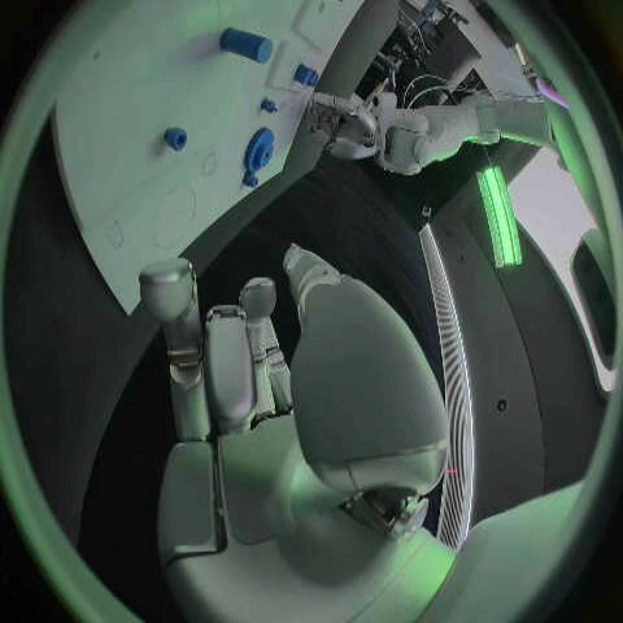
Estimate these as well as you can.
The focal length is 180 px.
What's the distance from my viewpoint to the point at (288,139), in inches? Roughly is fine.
The point at (288,139) sits about 12 in away.
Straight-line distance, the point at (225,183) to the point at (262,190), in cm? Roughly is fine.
About 18 cm.
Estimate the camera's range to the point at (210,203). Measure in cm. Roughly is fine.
Close to 20 cm.
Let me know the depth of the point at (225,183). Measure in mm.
Estimated at 206 mm.
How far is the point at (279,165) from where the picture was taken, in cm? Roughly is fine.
I'd estimate 35 cm.
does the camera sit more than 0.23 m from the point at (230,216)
yep
